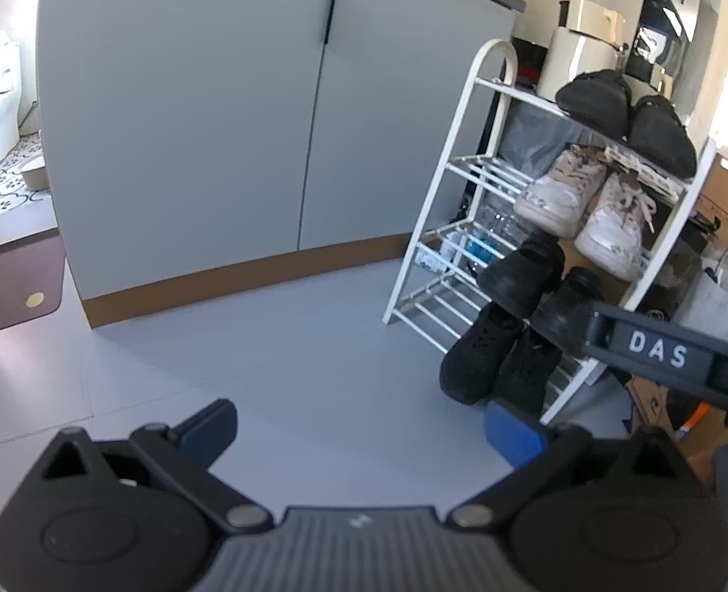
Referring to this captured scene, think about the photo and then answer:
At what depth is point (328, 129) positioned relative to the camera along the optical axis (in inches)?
27.82

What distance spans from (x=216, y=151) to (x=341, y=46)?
11.80 inches

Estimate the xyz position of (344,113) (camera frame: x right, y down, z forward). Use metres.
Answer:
(-0.037, -0.362, 0.700)

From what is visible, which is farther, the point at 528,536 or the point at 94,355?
the point at 94,355

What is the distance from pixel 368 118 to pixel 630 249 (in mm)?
554

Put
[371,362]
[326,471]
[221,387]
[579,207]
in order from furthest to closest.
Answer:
[371,362] > [221,387] > [326,471] > [579,207]

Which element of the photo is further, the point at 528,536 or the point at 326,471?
the point at 326,471

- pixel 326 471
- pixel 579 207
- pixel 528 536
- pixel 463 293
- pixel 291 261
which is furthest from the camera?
pixel 463 293

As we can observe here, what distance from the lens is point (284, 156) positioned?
698 mm

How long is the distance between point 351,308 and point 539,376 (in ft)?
1.460

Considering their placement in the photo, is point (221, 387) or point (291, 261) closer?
point (221, 387)

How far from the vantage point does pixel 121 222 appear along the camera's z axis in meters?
0.586

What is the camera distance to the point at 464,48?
2.365 feet

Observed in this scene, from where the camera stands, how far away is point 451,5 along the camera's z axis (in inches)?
24.69

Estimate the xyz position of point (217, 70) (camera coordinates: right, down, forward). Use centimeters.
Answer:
(-23.7, -37.2, 51.6)

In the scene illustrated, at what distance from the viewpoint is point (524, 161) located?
991 millimetres

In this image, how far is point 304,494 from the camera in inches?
21.19

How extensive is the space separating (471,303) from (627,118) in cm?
63.5

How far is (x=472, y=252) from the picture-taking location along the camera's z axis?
0.993 metres

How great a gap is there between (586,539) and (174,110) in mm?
682

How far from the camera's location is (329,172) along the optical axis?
77.6 cm

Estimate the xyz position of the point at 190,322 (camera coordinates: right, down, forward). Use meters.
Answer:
(-0.372, 0.055, 0.761)

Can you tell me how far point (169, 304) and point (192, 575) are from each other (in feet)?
2.722
